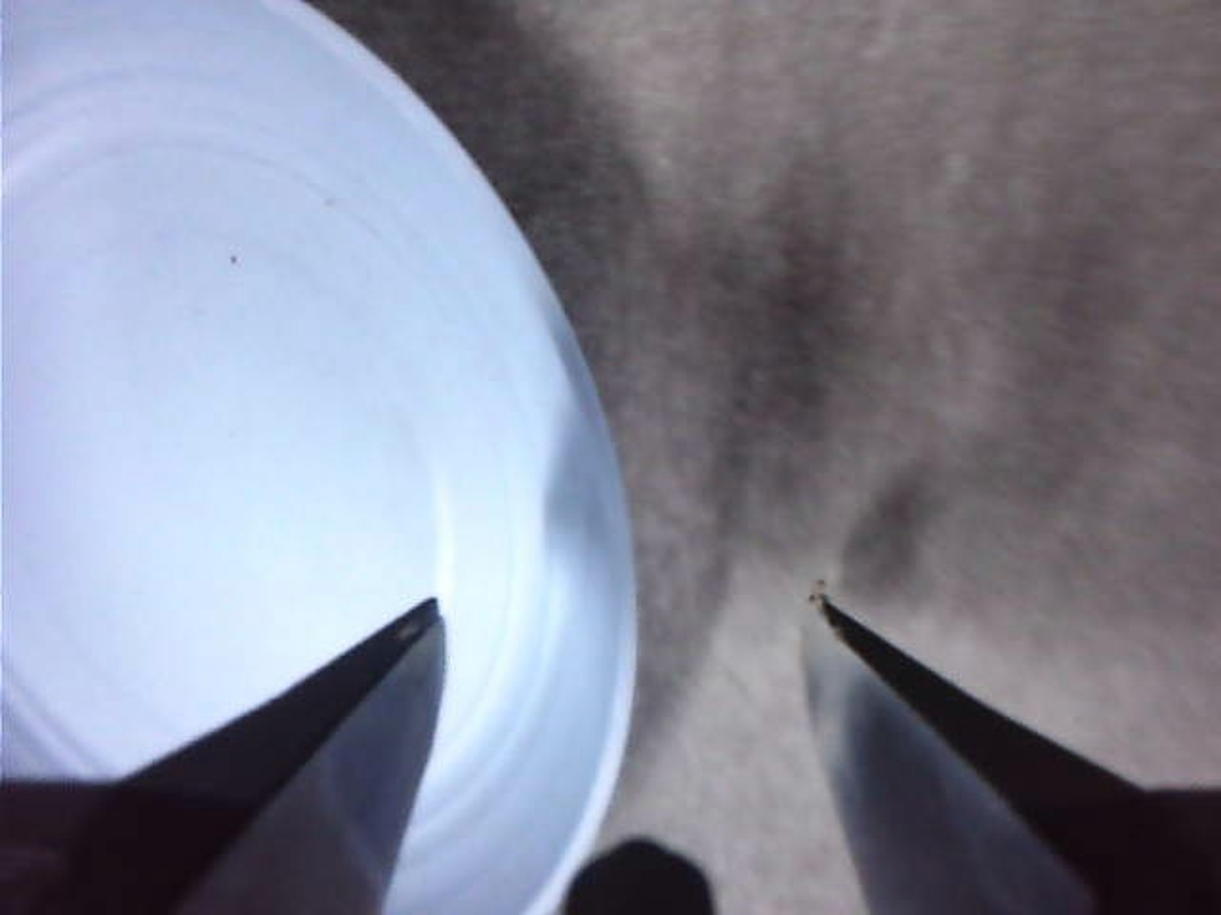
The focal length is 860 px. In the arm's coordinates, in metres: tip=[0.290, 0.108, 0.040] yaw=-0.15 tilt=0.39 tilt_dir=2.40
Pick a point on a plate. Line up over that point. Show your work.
Plate: pixel (302, 410)
Going straight down, the gripper lands at: (688, 593)
Offset right in the image ~ -0.074 m
Offset up in the image ~ 0.029 m
Image right, in the arm's axes = (cos(yaw), sin(yaw)) = (cos(-0.15), sin(-0.15)) = (0.989, -0.149)
Image up, in the arm's axes = (-sin(yaw), cos(yaw)) = (0.149, 0.989)
Move = offset right * image right + offset up * image up = -0.074 * (0.989, -0.149) + 0.029 * (0.149, 0.989) = (-0.069, 0.040) m
New position = tip + move = (0.290, 0.108) + (-0.069, 0.040) = (0.221, 0.148) m
Length of the move = sqrt((-0.069)**2 + 0.040**2) = 0.080 m
Lined up to begin with (within 0.02 m)? 0.080 >= 0.02, so no
